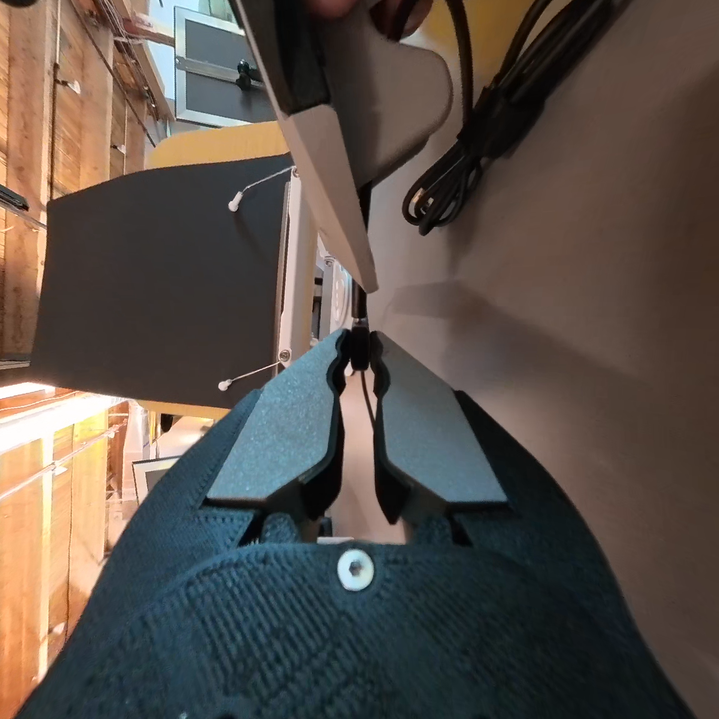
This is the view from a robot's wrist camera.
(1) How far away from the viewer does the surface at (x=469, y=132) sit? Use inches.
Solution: approx. 6.0 in
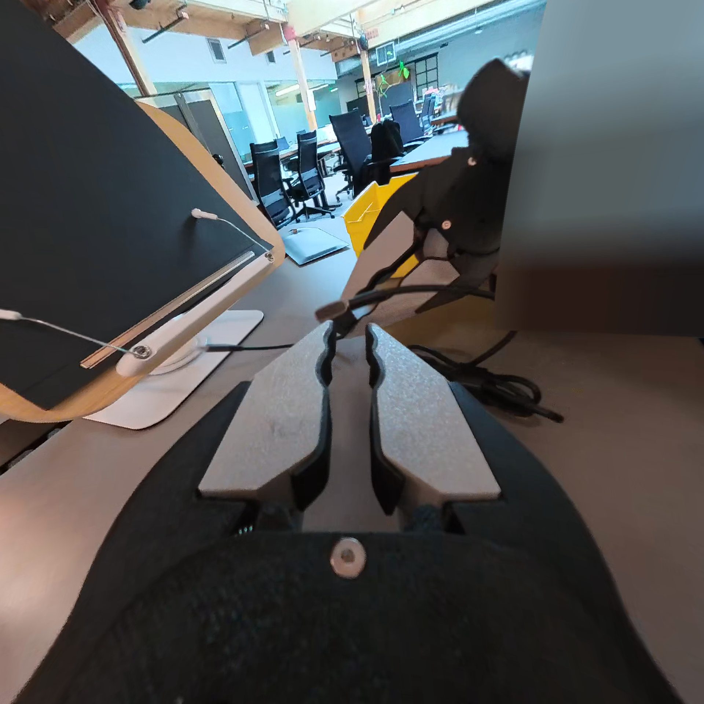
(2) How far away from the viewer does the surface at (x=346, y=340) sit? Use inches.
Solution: approx. 13.8 in
